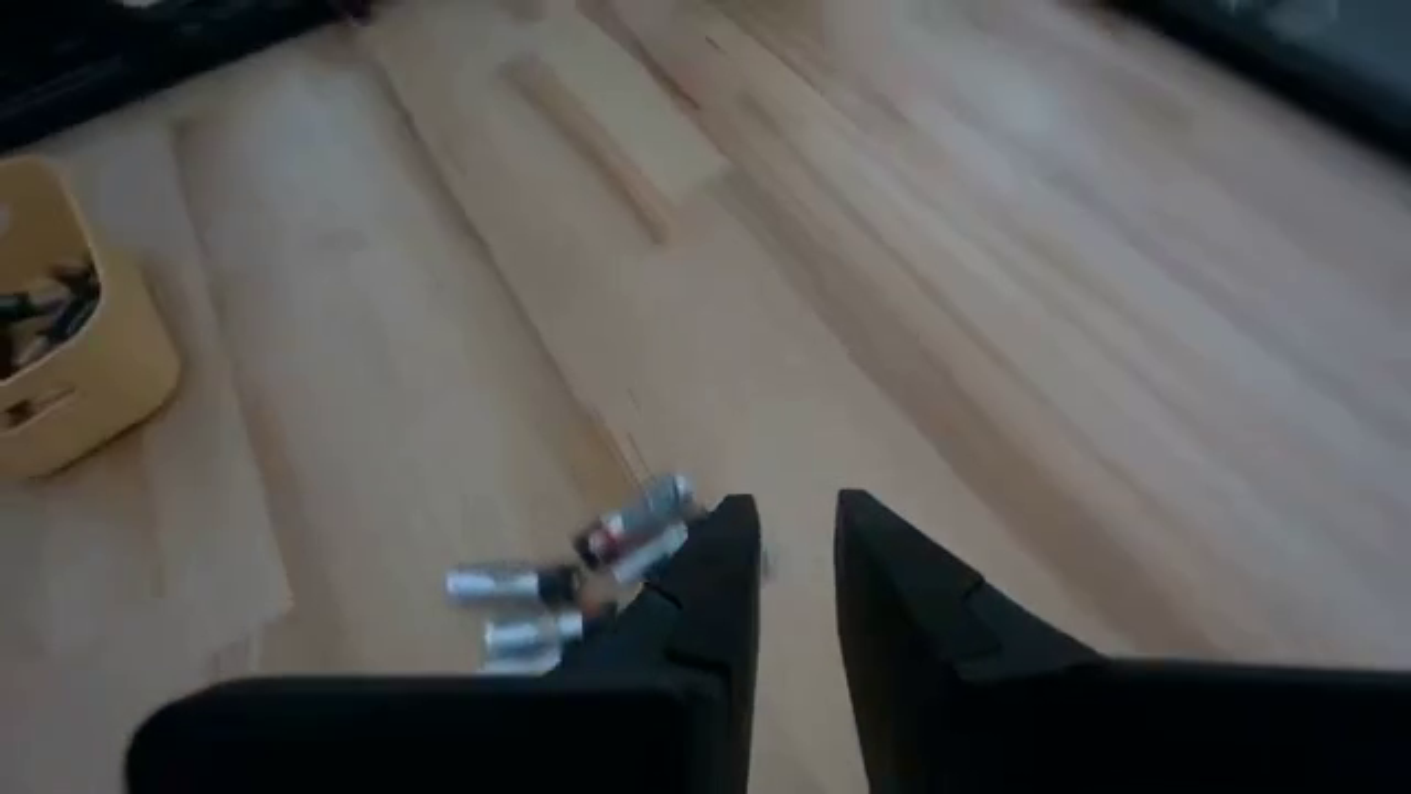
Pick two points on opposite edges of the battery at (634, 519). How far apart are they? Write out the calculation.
True size ~ 5.1 cm
Edges: (579, 555), (690, 483)
Apparent size = sqrt((690 - 579)**2 + (555 - 483)**2) = 132 px
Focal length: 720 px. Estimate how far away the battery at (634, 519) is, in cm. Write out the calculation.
Depth = focal length * true size / apparent size = 720 * 5.1 / 132 = 27.8 cm
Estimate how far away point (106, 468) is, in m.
0.328
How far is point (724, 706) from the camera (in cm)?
5.9
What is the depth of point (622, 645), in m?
0.063
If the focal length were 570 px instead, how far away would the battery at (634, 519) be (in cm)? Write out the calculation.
Depth = focal length * true size / apparent size = 570 * 5.1 / 132 = 22.0 cm
